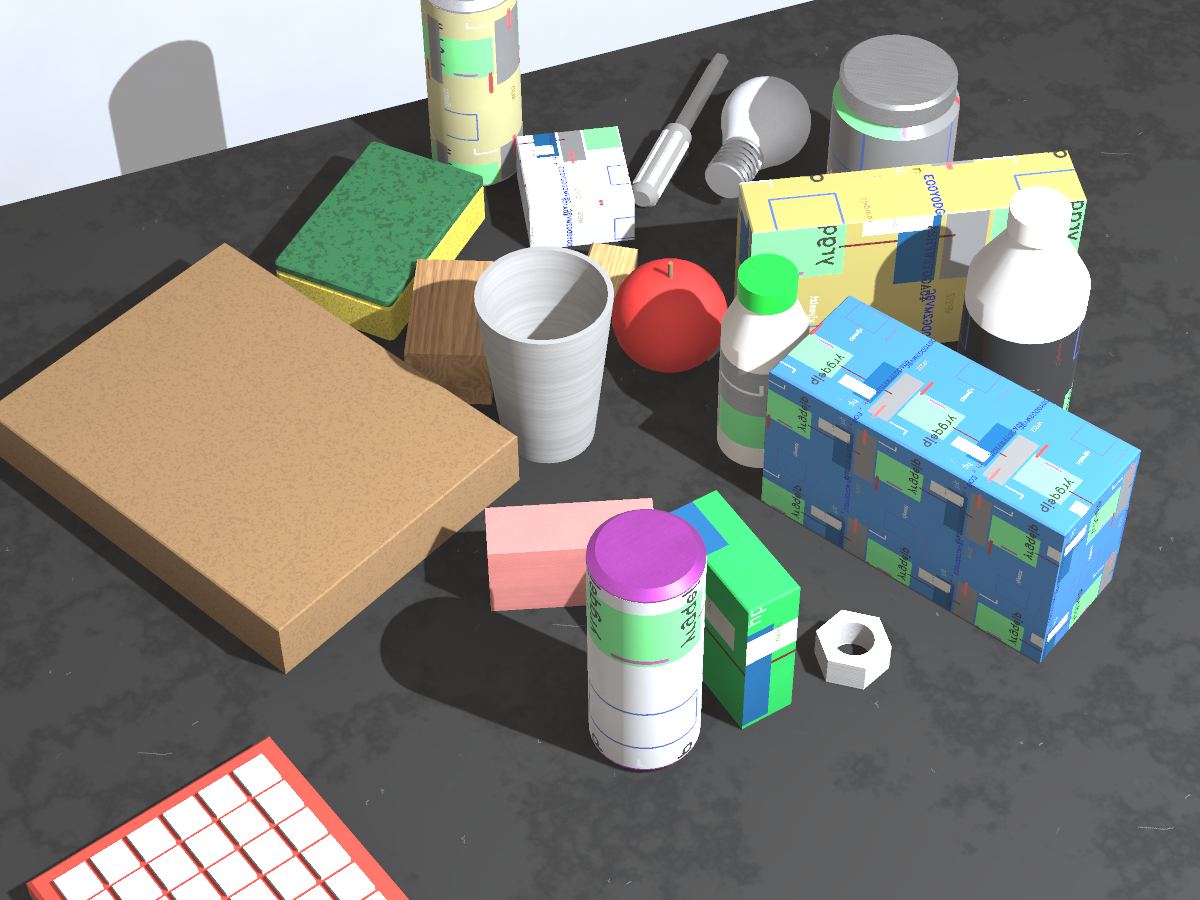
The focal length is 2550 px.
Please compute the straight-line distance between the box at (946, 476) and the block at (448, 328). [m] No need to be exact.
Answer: Around 0.3 m, point to point.
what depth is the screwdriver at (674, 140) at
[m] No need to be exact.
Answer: Roughly 1.5 m.
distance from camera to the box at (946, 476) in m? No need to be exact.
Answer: Close to 1.2 m.
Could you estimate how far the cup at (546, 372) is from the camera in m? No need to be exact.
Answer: 1.3 m, roughly.
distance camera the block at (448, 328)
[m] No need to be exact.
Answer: Estimated at 1.3 m.
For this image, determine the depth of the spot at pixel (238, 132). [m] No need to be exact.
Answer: That's 1.8 m.
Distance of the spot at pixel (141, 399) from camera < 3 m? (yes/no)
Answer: Yes.
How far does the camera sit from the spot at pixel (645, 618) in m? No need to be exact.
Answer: I'd say 1.1 m.
